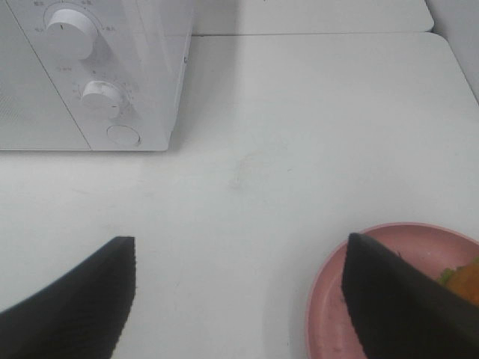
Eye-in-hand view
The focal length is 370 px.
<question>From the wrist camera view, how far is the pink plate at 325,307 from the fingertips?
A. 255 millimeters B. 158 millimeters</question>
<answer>A.</answer>
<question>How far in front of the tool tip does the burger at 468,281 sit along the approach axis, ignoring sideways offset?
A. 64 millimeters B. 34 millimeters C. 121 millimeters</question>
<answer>C.</answer>
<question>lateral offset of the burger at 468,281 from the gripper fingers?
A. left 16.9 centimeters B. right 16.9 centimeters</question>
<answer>B.</answer>
